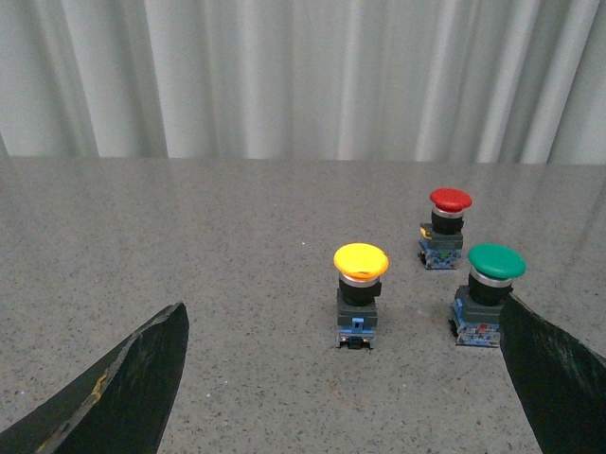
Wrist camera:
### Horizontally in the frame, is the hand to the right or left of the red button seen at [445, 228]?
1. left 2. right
1.

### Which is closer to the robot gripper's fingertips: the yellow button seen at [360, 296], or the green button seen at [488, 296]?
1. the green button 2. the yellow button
2.

